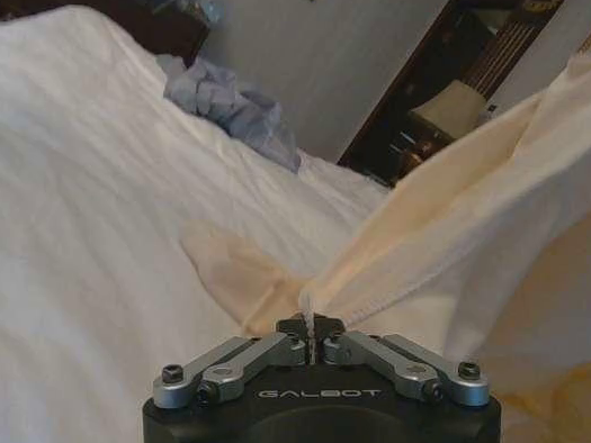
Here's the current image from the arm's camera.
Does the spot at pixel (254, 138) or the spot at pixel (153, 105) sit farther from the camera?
The spot at pixel (254, 138) is farther.

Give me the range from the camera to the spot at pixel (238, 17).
Maybe 329.7 cm.

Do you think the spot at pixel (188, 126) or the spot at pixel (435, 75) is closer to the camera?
the spot at pixel (188, 126)

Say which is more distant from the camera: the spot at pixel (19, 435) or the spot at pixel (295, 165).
Looks like the spot at pixel (295, 165).

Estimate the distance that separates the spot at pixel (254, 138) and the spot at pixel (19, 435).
Estimated: 98.3 cm.

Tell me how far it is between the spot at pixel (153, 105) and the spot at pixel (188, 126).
My estimate is 8.0 cm.

